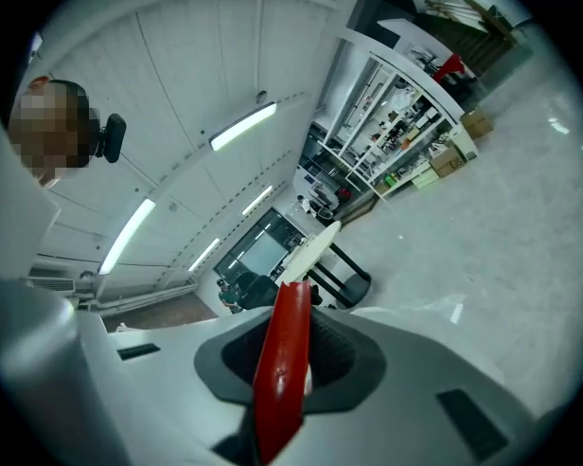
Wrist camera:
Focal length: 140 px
Distance of point column 299, row 264 from the lens? Give it in centimeters. Roughly is fine.
=> Around 169 centimeters
Where along the depth axis is point column 249, row 262, counting from the camera? Give it in centimeters. Roughly is fine.
=> Around 518 centimeters
which is deeper point column 339, row 306 or point column 171, row 271
=> Point column 171, row 271
Depth estimate for point column 238, row 123, please. Give it in centimeters. Roughly is fine.
=> Around 158 centimeters
Give the 3D distance separating point column 249, row 262 and point column 171, row 271. Give it in centimeters. Roughly is fine.
=> Around 266 centimeters
Estimate the distance from the camera to point column 290, row 191. Give it in centimeters. Roughly is fine.
=> Around 579 centimeters
Tell me the distance from the viewpoint to point column 416, row 291. Give it in centimeters. Roughly is fine.
=> Around 86 centimeters
How far do you reckon point column 339, row 306 is from point column 290, row 191? Give it in centimeters. Roughly is fine.
=> Around 498 centimeters
